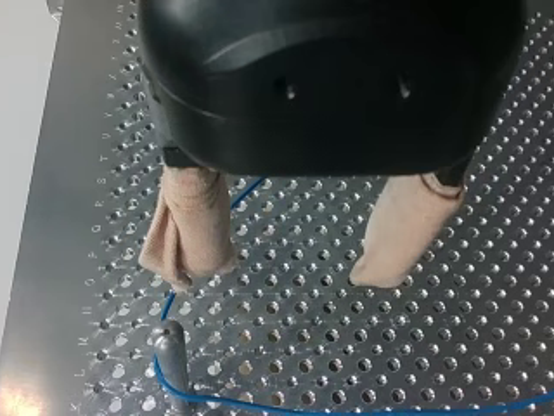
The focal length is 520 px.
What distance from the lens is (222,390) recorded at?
0.327m

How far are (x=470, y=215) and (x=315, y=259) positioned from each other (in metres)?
0.132

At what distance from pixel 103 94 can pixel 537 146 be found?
36.9 cm

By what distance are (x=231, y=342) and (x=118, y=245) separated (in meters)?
0.104

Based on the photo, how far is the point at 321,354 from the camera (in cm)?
34.9

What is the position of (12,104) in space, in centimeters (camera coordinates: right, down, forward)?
(-21.1, -8.2, 42.3)

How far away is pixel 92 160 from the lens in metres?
0.398

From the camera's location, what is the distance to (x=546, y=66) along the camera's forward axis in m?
0.514

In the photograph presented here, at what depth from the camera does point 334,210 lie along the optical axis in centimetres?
40.2

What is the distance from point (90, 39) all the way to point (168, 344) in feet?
1.162

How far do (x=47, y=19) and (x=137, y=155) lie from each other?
6.93 inches

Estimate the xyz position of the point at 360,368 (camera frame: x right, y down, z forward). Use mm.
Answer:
(56, 107, 349)

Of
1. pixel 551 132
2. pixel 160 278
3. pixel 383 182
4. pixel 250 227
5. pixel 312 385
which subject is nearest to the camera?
pixel 312 385

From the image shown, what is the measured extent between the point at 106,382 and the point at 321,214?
0.620 ft

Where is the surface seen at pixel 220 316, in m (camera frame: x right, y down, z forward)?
(-0.038, 0.073, 0.350)

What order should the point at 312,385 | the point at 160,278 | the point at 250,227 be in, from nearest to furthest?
the point at 312,385 → the point at 160,278 → the point at 250,227

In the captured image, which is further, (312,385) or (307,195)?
(307,195)

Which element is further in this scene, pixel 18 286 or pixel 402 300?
pixel 402 300

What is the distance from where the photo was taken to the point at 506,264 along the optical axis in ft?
1.307

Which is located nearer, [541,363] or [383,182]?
[541,363]

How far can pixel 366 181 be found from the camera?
16.46 inches

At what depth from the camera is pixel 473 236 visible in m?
0.407

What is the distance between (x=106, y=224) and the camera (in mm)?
372
